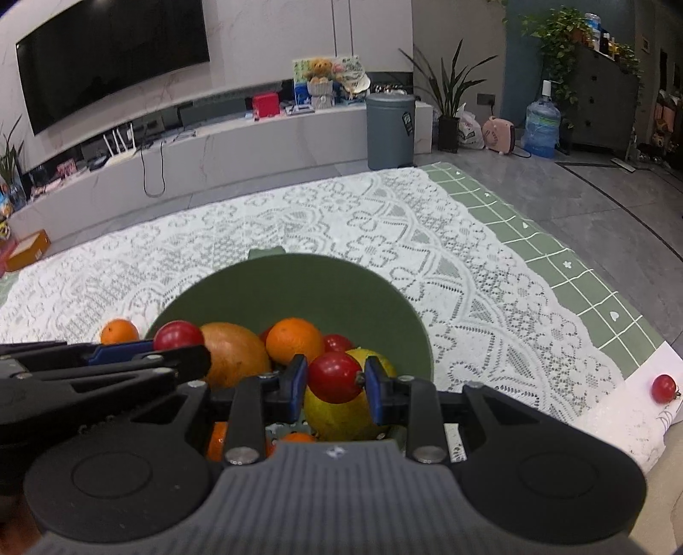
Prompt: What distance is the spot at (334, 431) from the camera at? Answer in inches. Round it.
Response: 7 in

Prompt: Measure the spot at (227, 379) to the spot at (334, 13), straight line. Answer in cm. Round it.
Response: 197 cm

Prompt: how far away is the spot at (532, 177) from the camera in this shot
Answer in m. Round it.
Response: 1.56 m

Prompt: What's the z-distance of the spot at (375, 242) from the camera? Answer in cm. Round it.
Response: 41 cm

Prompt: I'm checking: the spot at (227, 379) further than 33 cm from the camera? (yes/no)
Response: No

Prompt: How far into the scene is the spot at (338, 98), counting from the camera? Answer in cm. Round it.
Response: 162 cm

